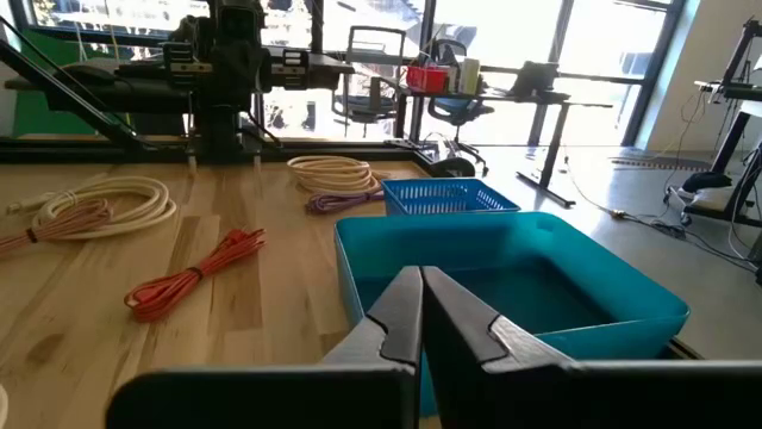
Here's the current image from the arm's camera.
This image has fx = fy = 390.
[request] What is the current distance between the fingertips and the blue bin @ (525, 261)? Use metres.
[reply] 0.34 m
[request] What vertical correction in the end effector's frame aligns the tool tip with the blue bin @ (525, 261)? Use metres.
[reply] 0.14 m down
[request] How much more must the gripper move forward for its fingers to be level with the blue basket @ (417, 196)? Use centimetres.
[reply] 41 cm
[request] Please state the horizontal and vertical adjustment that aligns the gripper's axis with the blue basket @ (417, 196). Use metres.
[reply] 0.03 m right and 0.11 m down
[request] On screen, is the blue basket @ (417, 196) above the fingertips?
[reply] yes
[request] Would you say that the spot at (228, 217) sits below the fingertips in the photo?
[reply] no
